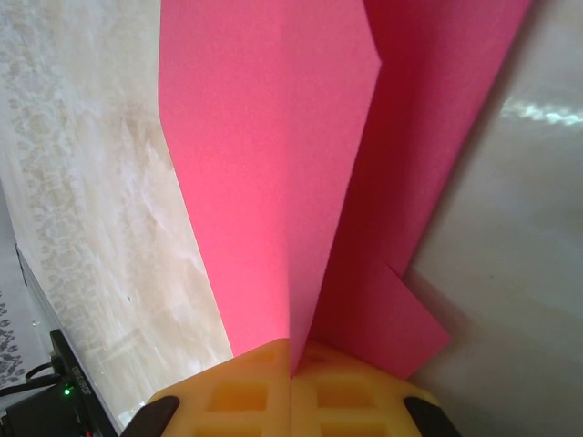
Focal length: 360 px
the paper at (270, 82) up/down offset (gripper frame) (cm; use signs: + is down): -7
